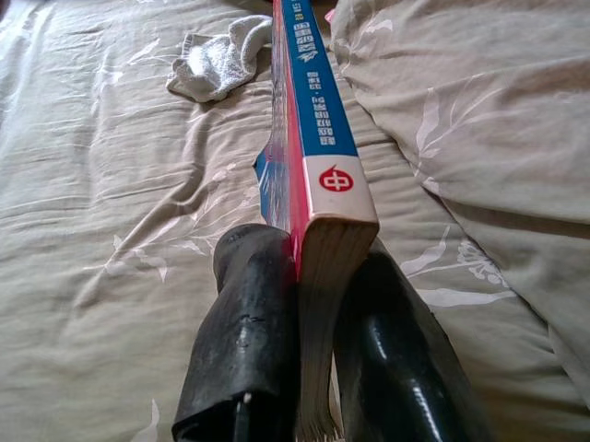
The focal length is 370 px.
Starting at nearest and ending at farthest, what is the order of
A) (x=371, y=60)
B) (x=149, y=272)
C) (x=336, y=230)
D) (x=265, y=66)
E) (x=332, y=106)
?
(x=336, y=230)
(x=332, y=106)
(x=149, y=272)
(x=371, y=60)
(x=265, y=66)

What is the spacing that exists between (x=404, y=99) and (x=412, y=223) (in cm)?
13.4

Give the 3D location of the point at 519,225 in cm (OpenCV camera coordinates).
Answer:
(17.5, 0.5, 27.5)

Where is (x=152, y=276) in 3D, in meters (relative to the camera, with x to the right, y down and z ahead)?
(-0.139, 0.060, 0.374)

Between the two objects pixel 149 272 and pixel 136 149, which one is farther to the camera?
pixel 136 149

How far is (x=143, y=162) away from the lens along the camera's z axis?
47.9 centimetres

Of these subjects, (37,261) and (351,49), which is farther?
(351,49)

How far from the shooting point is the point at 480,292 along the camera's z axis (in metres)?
0.309

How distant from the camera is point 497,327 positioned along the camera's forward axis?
0.291m

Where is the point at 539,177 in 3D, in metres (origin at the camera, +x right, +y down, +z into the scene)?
(0.185, -0.030, 0.266)

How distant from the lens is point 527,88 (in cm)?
30.5

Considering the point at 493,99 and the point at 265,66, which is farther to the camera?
the point at 265,66

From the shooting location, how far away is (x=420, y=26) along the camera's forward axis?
40.4cm

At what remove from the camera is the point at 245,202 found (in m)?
0.420

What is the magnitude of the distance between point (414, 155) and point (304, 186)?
34.1 cm

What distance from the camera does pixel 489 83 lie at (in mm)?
324

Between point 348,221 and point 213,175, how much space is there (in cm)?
40.9

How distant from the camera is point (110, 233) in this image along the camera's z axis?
0.415m

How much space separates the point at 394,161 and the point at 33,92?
0.584m

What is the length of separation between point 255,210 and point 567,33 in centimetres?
34.5

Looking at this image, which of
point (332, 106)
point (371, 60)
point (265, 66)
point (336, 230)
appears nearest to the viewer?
point (336, 230)

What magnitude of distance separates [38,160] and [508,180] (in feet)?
1.845

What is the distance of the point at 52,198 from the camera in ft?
1.510
